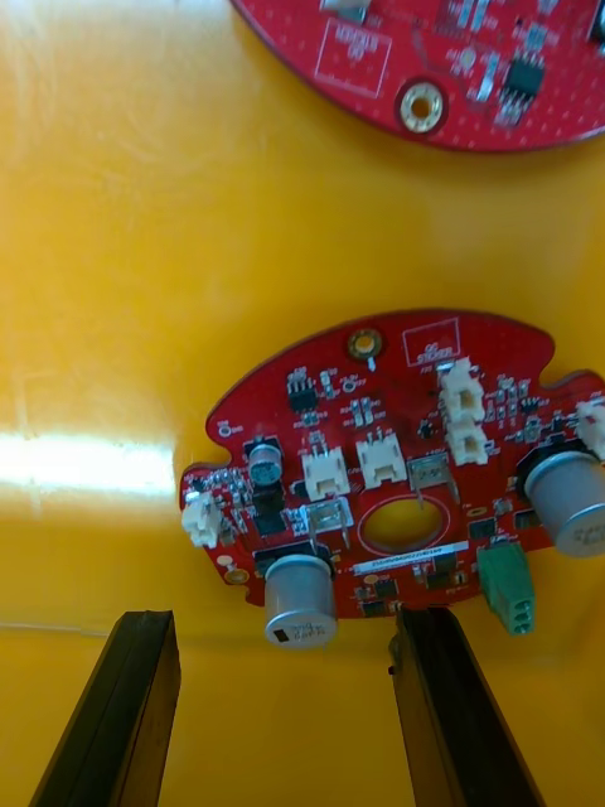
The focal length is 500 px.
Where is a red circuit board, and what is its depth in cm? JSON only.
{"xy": [402, 387], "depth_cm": 9.2}
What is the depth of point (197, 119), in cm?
8.4
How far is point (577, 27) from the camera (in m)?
0.069
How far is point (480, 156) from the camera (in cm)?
8.8
